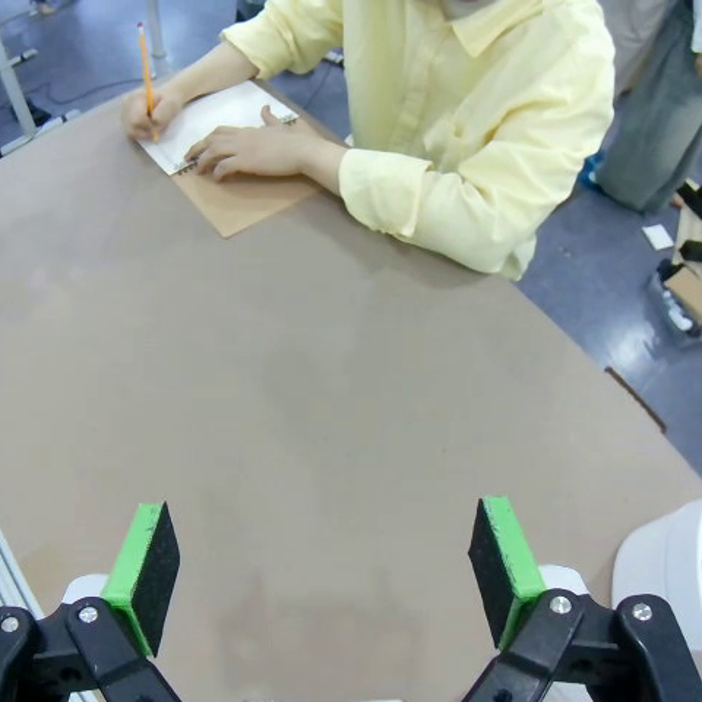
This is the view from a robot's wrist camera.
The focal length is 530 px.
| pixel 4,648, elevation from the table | 37.3cm |
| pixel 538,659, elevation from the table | 37.6cm |
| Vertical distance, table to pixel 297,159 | 4.4cm |
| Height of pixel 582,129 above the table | 15.7cm |
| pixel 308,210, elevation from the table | 0.0cm |
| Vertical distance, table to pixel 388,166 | 7.5cm |
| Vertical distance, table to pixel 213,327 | 0.0cm |
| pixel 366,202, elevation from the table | 4.3cm |
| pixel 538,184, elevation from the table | 10.2cm |
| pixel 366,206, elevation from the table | 4.0cm |
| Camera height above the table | 46.2cm |
